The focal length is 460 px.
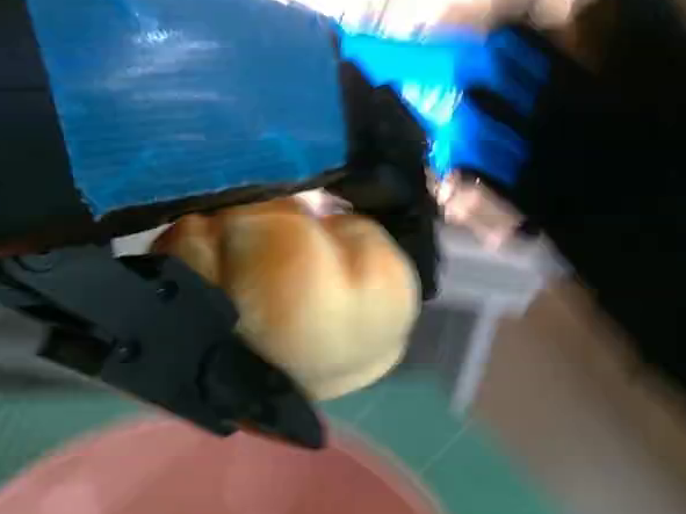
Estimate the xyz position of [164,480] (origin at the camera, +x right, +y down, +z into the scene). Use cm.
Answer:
(-9.6, 12.1, 24.3)

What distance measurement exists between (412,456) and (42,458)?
0.891 ft

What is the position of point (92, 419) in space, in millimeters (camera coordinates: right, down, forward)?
(-195, 126, 350)

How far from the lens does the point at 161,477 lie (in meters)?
0.242

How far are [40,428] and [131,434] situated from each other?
15.8 centimetres

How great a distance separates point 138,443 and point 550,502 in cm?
30.3

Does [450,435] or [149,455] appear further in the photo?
[450,435]

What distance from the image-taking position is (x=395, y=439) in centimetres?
39.1

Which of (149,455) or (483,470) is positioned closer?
(149,455)

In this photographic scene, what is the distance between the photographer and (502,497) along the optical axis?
1.131 ft

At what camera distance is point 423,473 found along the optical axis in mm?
356

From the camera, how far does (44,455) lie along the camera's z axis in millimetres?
310

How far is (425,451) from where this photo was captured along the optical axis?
0.381 m

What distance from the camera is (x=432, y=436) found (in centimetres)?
40.0

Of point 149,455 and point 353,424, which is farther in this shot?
point 353,424

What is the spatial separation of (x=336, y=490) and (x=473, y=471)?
0.554 ft

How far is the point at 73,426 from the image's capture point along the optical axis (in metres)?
0.339

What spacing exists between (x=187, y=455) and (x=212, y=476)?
2.0cm

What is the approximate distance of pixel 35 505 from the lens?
19.1cm

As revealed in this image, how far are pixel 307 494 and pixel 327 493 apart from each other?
0.013 m

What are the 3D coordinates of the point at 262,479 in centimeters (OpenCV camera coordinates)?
(-4.6, 12.7, 25.9)
